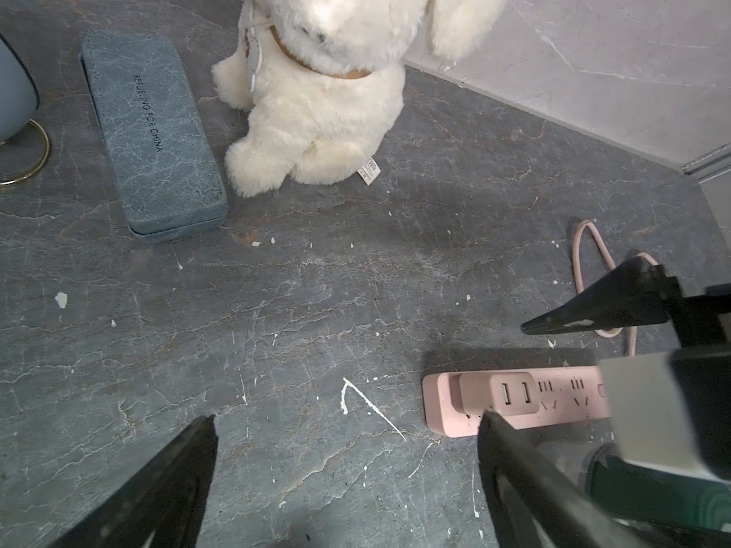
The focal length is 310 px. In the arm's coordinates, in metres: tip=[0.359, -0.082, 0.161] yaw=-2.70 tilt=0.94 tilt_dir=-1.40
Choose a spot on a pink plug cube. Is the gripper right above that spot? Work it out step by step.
Pink plug cube: at (497, 394)
Where the gripper would land: (277, 420)
Offset right in the image ≈ 0.136 m
Offset up in the image ≈ 0.013 m
Image right, in the arm's axes = (cos(yaw), sin(yaw)) = (cos(-2.70), sin(-2.70)) = (-0.904, -0.427)
Image up, in the arm's axes = (-sin(yaw), cos(yaw)) = (0.427, -0.904)
Move = offset right × image right + offset up × image up = 0.136 × (-0.904, -0.427) + 0.013 × (0.427, -0.904) = (-0.117, -0.070) m
Target = tip + move = (0.359, -0.082) + (-0.117, -0.070) = (0.242, -0.152) m
Distance to move = √((-0.117)² + (-0.070)²) = 0.136 m
Lined up (within 0.02 m)? 0.136 ≥ 0.02, so no
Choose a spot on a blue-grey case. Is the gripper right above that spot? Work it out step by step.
Blue-grey case: at (153, 138)
Where the gripper would land: (277, 420)
Offset right in the image ≈ -0.110 m
Offset up in the image ≈ 0.176 m
Image right, in the arm's axes = (cos(yaw), sin(yaw)) = (cos(-2.70), sin(-2.70)) = (-0.904, -0.427)
Image up, in the arm's axes = (-sin(yaw), cos(yaw)) = (0.427, -0.904)
Move = offset right × image right + offset up × image up = -0.110 × (-0.904, -0.427) + 0.176 × (0.427, -0.904) = (0.175, -0.112) m
Target = tip + move = (0.359, -0.082) + (0.175, -0.112) = (0.534, -0.194) m
Distance to move = √(0.175² + (-0.112)²) = 0.208 m
Lined up (within 0.02 m)? 0.208 ≥ 0.02, so no
